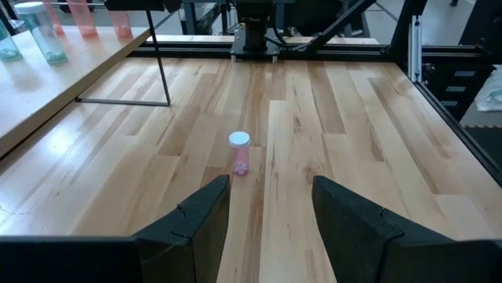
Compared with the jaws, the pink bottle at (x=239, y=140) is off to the left.
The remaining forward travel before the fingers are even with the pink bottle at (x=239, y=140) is 208 millimeters.
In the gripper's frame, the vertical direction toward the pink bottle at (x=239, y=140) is down.
